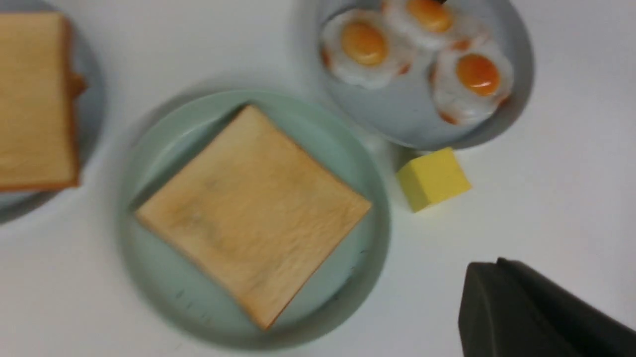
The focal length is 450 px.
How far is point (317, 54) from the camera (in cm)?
35.9
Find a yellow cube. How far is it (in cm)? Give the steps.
Location: (432, 179)
Edges: (402, 191), (460, 166)
Apparent size = sqrt((460 - 402)^2 + (191 - 166)^2) = 63 px
Physical size ≈ 4.6 cm
Distance from the camera = focal length * physical size / apparent size = 450 * 4.6 / 63 = 32.9 cm
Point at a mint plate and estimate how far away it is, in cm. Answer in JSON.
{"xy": [164, 143], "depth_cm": 32.5}
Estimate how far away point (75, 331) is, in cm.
29.6
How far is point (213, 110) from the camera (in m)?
0.33
